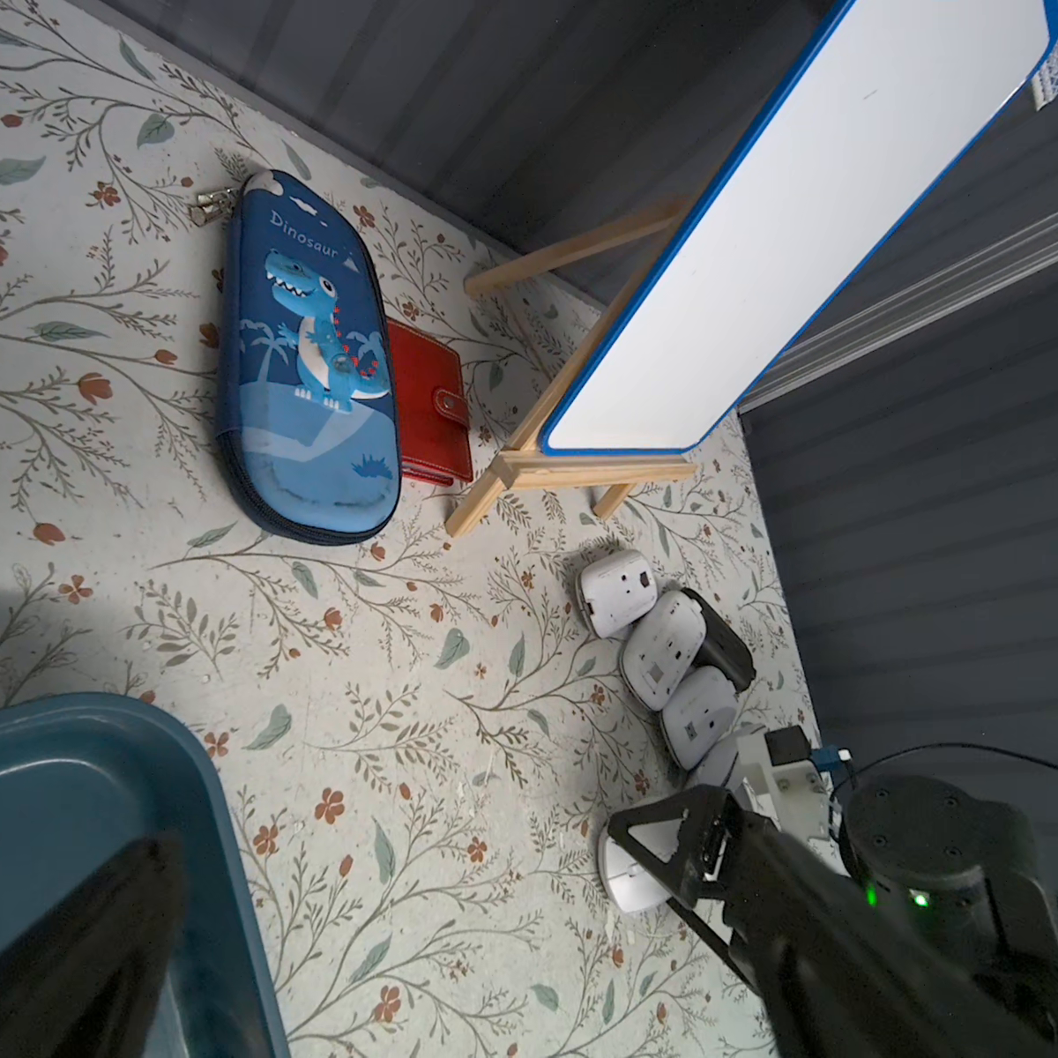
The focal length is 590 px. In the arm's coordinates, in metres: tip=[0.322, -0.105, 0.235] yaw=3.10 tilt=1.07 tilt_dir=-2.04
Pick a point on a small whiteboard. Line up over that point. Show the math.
Small whiteboard: at (908, 71)
Spot straight below the gripper: (139, 847)
Gap right in the picture ≈ 0.209 m
Gap up in the picture ≈ 0.312 m
Picture right, in the arm's axes = (cos(yaw), sin(yaw)) = (cos(3.10), sin(3.10)) = (-0.999, 0.042)
Picture up, in the arm's axes = (-sin(yaw), cos(yaw)) = (-0.042, -0.999)
Move = gap right × picture right + gap up × picture up = 0.209 × (-0.999, 0.042) + 0.312 × (-0.042, -0.999) = (-0.222, -0.303) m
New position = tip + move = (0.322, -0.105) + (-0.222, -0.303) = (0.100, -0.408) m
Length of the move = √((-0.222)² + (-0.303)²) = 0.376 m
Lined up already (within 0.02 m)? 0.376 ≥ 0.02, so no
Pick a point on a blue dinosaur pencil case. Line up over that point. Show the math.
Blue dinosaur pencil case: at (309, 431)
Spot straight below the gripper: (139, 847)
Gap right in the picture ≈ 0.037 m
Gap up in the picture ≈ 0.193 m
Picture right, in the arm's axes = (cos(yaw), sin(yaw)) = (cos(3.10), sin(3.10)) = (-0.999, 0.042)
Picture up, in the arm's axes = (-sin(yaw), cos(yaw)) = (-0.042, -0.999)
Move = gap right × picture right + gap up × picture up = 0.037 × (-0.999, 0.042) + 0.193 × (-0.042, -0.999) = (-0.045, -0.191) m
New position = tip + move = (0.322, -0.105) + (-0.045, -0.191) = (0.277, -0.296) m
Length of the move = √((-0.045)² + (-0.191)²) = 0.196 m
Lined up already (within 0.02 m)? 0.196 ≥ 0.02, so no
